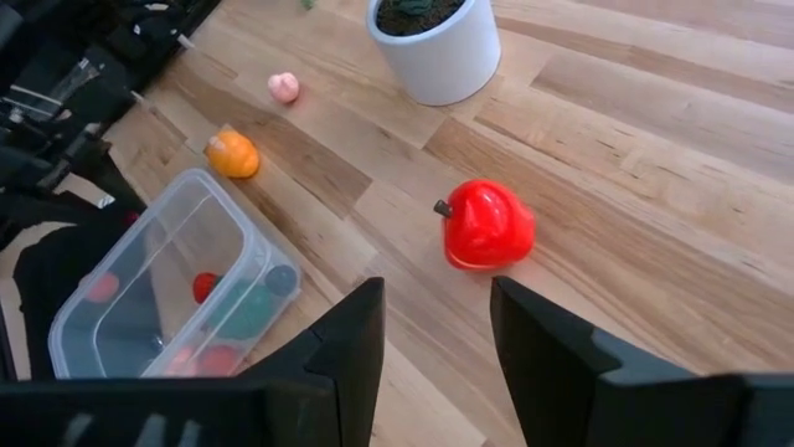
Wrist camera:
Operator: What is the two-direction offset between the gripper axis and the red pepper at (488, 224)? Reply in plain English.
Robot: To center the red pepper at (488, 224) on the tool axis, the gripper moves 0.039 m right and 0.028 m down.
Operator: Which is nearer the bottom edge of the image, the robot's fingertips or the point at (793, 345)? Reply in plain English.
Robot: The point at (793, 345) is closer to the bottom edge than the robot's fingertips.
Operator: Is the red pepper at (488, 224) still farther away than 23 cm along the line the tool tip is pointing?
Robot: No.
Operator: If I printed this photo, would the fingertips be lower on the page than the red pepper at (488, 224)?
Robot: Yes.
